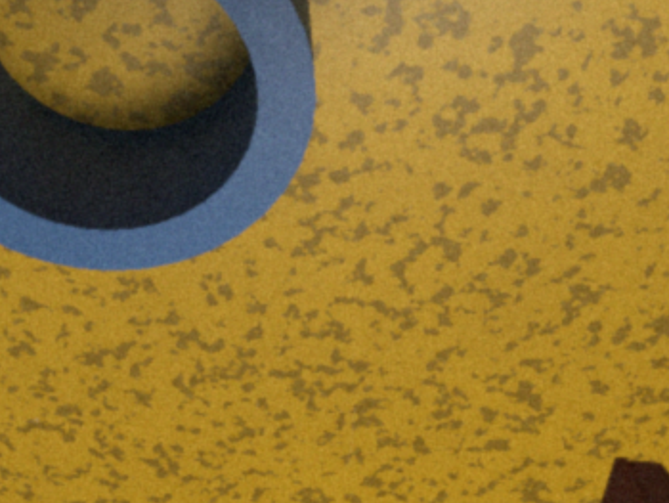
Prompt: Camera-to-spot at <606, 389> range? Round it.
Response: Around 14 inches.

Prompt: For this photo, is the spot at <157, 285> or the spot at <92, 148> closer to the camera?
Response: The spot at <92, 148>.

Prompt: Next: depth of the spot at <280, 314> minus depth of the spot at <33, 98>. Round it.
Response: Around 2 inches.

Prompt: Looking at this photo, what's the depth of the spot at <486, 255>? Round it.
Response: Around 13 inches.

